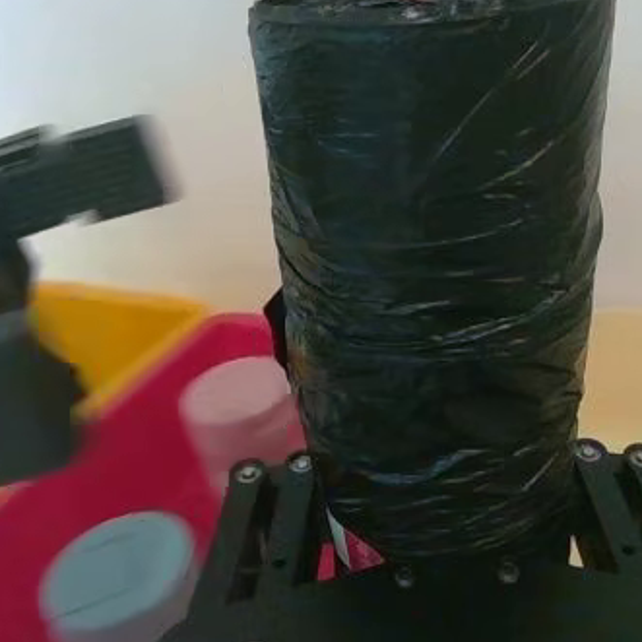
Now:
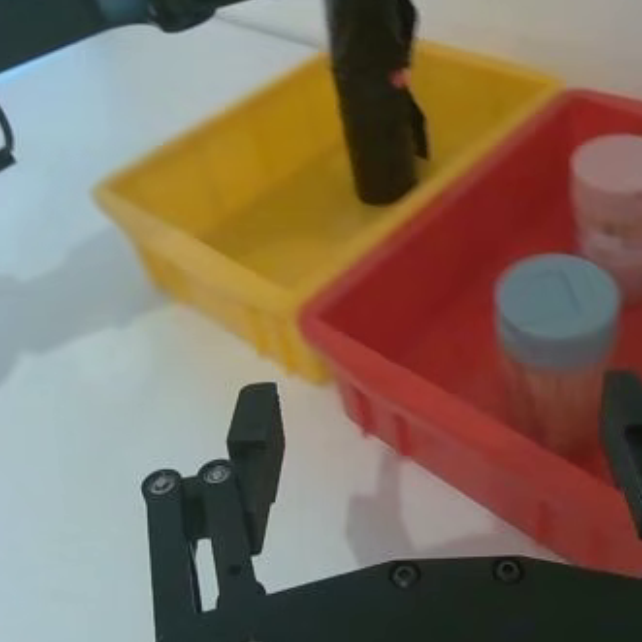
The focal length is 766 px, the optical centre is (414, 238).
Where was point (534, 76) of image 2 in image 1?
[179, 307]
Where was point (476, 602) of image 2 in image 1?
on the gripper
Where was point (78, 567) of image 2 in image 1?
out of view
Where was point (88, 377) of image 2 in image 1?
out of view
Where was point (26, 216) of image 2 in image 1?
out of view
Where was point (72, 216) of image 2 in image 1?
out of view
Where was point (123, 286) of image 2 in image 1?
out of view
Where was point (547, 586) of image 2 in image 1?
on the gripper
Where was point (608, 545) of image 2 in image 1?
out of view
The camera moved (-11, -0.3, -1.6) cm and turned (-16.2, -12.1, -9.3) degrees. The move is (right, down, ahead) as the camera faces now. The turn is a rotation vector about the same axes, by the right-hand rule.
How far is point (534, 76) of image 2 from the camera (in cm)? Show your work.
Match in image 1: (179, 307)
Lens distortion: small
Corrected for the turn = (179, 307) rotated by (16.2, 12.1, 9.3) degrees = (355, 65)
Parallax in x = 355 - 534 = -179 px
Pixels from centre = 355 - 414 = -59 px
Depth = (focal length * move right - pixels from centre * move ahead) / parallax = (766 * (-11) - (-59) * (-1.6)) / (-179) = (-8426 - 94.4) / (-179) = -8520.4 / (-179) = 47.6 cm
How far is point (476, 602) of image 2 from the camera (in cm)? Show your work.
Match in image 1: it moves with the camera, so can't triangulate
Depth ≈ 10.9 cm
